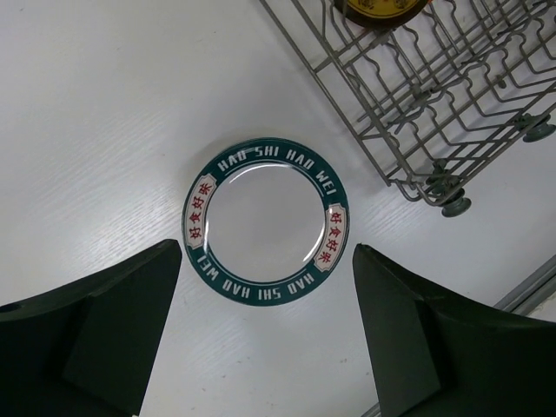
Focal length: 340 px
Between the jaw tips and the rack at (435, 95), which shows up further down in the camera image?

the jaw tips

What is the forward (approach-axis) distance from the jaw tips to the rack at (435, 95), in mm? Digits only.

280

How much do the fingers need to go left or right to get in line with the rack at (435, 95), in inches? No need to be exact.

right 7

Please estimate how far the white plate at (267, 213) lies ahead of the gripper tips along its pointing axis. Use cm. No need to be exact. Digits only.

15

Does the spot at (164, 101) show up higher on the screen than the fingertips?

yes

